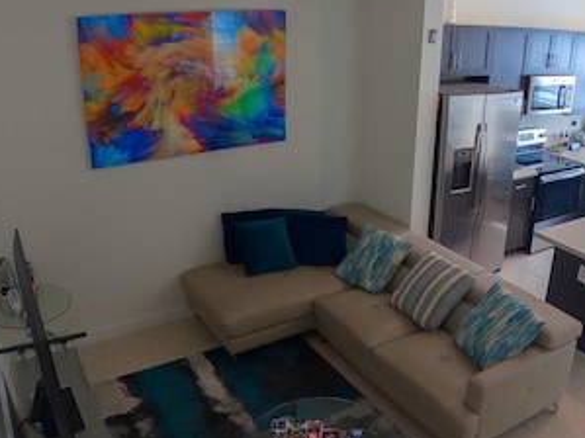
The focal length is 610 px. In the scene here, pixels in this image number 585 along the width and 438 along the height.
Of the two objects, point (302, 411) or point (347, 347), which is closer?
point (302, 411)

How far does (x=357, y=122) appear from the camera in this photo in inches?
212

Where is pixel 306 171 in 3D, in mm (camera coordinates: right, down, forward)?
(137, -410, 5278)

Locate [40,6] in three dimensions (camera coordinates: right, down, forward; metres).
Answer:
(-1.53, -1.30, 3.99)

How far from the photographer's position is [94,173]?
4.46m

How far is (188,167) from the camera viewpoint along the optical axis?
4.76 metres

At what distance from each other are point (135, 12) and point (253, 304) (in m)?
2.15

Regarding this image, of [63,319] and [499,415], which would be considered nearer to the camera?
[499,415]

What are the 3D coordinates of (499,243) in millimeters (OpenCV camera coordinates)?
(2028, 239, 5745)

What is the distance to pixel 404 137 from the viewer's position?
16.3 feet

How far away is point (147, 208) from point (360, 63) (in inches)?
84.2

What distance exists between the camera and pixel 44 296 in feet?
13.5

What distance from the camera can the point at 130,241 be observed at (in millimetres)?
4723

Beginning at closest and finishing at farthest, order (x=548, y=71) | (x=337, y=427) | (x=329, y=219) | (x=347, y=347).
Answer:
(x=337, y=427) → (x=347, y=347) → (x=329, y=219) → (x=548, y=71)

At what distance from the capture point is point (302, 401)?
356cm

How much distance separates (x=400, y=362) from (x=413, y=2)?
8.97 ft

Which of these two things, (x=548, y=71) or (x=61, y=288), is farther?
(x=548, y=71)

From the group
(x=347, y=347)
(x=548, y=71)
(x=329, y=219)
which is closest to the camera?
(x=347, y=347)

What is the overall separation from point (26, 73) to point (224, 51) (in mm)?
1322

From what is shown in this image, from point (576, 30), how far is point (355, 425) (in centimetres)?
529

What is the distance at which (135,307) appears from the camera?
4896 millimetres

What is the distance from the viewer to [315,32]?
4.94 metres

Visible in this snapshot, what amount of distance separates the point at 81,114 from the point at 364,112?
7.62 feet
